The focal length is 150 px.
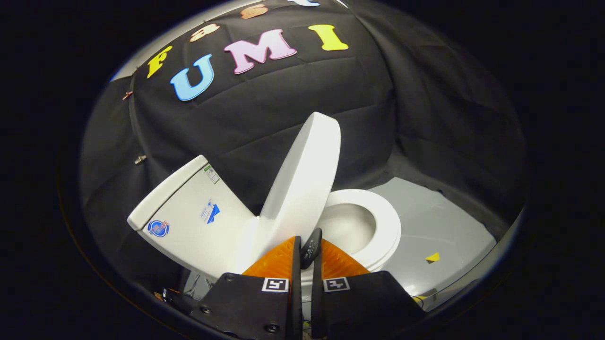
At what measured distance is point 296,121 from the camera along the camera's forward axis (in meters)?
0.68

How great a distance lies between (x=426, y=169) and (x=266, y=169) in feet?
2.96

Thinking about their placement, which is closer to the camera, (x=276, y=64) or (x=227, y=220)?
(x=227, y=220)

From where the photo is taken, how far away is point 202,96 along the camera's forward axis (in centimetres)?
54.8

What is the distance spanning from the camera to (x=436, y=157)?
0.61 metres

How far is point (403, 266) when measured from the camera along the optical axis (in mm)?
327

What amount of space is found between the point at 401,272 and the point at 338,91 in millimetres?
869

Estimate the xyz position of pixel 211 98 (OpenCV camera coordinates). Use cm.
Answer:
(-47.1, -43.8, 56.4)

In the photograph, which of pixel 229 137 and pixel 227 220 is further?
pixel 229 137

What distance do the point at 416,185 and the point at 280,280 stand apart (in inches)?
32.79

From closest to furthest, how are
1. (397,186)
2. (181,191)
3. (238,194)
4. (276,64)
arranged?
(181,191)
(276,64)
(397,186)
(238,194)

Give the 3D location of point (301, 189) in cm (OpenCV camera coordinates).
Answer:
(-0.4, 1.2, 13.0)

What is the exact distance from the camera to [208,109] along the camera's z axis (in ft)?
1.92

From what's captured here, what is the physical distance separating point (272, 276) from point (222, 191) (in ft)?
1.24

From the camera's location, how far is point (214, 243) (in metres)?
0.27

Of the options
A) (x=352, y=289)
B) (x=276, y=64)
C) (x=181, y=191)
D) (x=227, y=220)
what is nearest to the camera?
(x=352, y=289)

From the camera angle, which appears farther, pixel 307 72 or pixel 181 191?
pixel 307 72

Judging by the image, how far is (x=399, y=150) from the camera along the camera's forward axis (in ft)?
2.73

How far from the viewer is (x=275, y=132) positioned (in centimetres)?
69.4

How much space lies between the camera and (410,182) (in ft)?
2.30

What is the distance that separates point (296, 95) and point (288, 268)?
730mm

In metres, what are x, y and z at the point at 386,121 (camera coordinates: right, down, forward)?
(0.443, -0.353, 0.731)

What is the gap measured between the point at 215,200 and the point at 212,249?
0.479 feet
